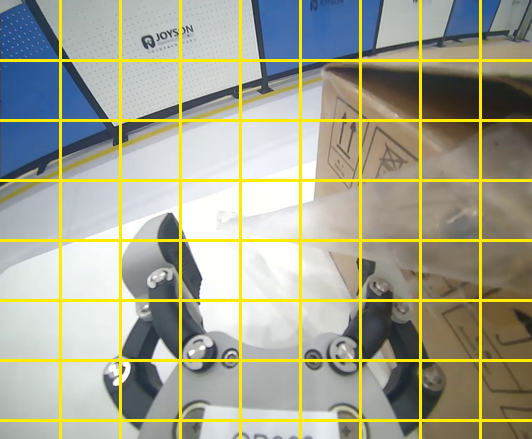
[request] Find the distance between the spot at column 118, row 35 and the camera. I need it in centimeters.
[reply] 127
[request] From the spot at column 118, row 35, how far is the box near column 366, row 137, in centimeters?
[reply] 205
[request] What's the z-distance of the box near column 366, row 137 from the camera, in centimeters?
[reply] 11
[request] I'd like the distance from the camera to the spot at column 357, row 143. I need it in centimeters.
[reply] 12
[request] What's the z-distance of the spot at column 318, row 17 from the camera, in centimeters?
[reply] 174
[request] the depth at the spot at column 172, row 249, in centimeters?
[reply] 10
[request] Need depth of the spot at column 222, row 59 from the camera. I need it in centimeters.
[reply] 168
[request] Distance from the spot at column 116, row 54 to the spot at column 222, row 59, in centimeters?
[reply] 81
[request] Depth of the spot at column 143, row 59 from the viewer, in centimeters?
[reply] 144
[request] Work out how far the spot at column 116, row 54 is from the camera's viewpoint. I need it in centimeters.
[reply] 134
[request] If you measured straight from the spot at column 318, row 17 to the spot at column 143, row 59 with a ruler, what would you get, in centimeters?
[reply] 160
